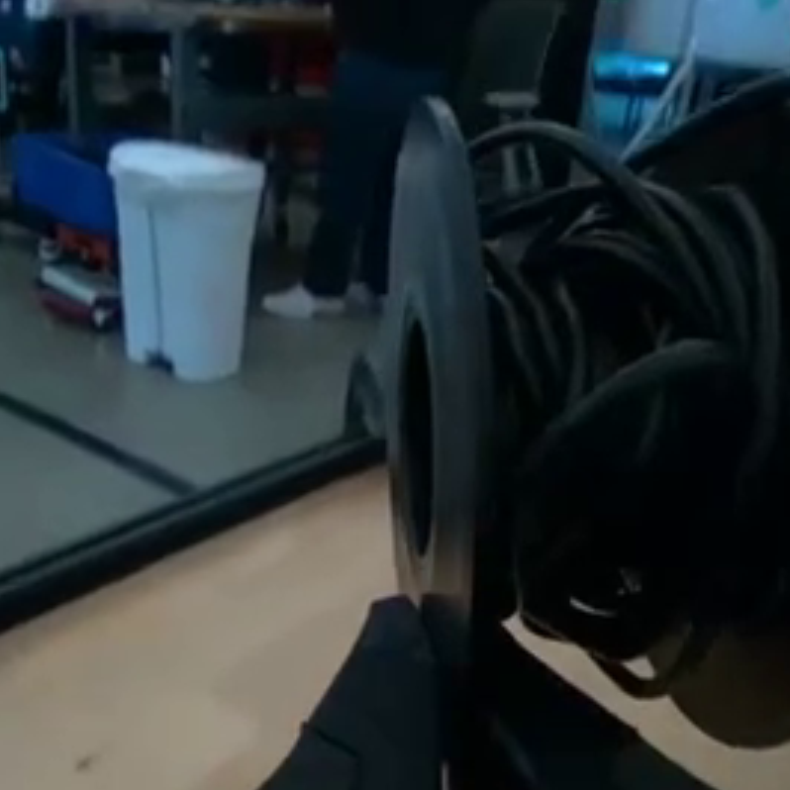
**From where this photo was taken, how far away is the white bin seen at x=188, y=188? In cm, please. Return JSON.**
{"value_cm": 262.9}

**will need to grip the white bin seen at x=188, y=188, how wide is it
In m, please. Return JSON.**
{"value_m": 0.391}

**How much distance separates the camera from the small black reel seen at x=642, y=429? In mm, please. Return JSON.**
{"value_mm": 100}

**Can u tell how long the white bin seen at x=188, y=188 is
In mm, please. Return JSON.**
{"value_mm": 669}

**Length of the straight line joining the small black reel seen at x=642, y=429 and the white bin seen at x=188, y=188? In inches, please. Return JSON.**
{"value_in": 106.6}

